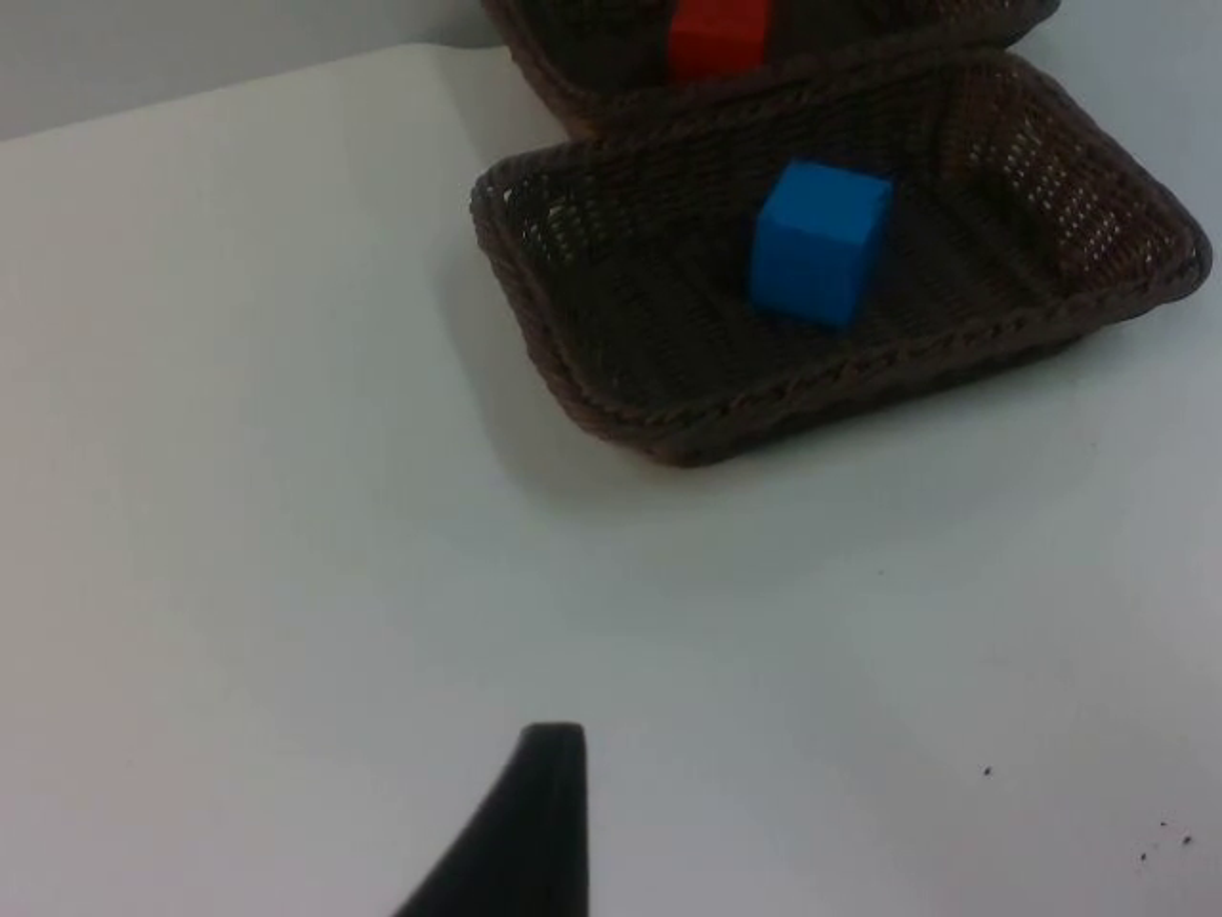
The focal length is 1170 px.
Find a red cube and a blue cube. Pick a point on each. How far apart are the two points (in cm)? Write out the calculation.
Red cube: at (718, 37), depth ~ 61.2 cm
Blue cube: at (821, 220), depth ~ 51.8 cm
Difference in the image plane ~ 12.2 cm
Depth difference = 61.2 - 51.8 = 9.4 cm
Distance = sqrt(difference in the image plane**2 + depth difference**2) = sqrt(12.2**2 + 9.4**2) = 15.4 cm
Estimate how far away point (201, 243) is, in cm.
62.0
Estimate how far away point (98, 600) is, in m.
0.48
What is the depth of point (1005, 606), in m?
0.46
